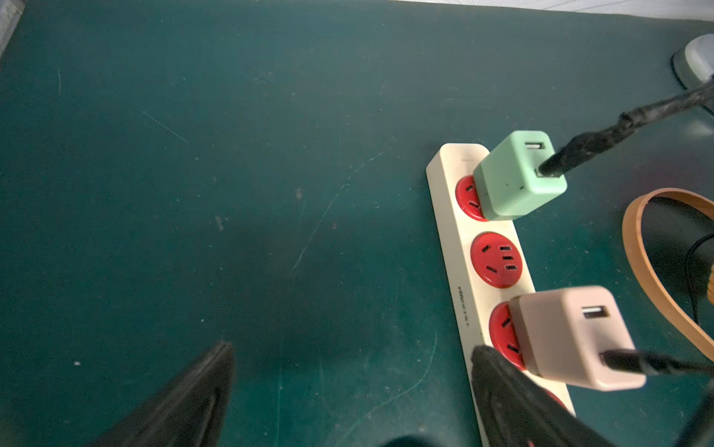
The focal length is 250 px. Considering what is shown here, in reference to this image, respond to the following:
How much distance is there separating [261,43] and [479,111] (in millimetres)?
237

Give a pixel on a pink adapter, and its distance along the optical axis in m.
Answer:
(572, 332), 0.118 m

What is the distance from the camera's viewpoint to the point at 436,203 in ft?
0.67

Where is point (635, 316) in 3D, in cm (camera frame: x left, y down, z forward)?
(-22.5, 7.4, 19.8)

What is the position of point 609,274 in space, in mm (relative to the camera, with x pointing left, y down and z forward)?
(-216, 45, 210)

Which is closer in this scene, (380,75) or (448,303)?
(448,303)

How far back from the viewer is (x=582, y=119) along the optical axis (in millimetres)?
277

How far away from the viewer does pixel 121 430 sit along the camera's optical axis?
63 millimetres

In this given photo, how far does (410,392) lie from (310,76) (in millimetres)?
267

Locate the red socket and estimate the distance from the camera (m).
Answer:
[497,258], 0.170 m

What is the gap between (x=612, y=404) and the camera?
17.2 cm

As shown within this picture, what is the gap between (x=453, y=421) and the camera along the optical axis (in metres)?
0.16

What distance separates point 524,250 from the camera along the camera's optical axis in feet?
0.68

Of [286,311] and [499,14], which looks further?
[499,14]

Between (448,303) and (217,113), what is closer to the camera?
(448,303)

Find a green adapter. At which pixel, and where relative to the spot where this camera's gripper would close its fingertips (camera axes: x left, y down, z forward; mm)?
(517, 177), offset (-96, -72, 51)

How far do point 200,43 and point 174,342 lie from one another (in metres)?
0.26

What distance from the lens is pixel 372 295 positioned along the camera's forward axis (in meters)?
0.18

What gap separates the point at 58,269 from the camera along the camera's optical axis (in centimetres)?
16.2

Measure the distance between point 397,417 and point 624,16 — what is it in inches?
22.92
